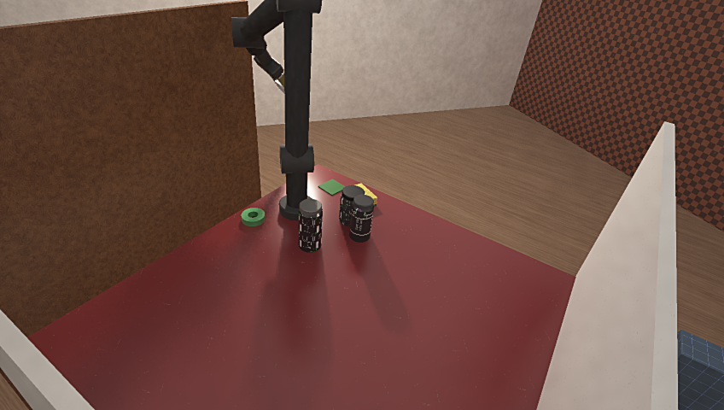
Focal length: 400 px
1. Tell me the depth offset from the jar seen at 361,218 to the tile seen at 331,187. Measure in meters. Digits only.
0.29
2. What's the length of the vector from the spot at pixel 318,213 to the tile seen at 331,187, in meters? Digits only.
0.37
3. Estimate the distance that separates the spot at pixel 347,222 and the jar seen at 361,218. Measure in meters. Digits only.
0.12
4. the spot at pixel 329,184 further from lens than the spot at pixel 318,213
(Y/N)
Y
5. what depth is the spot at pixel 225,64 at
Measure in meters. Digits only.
1.45
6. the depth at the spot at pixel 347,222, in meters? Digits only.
1.27
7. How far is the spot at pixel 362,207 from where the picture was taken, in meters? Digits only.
1.14
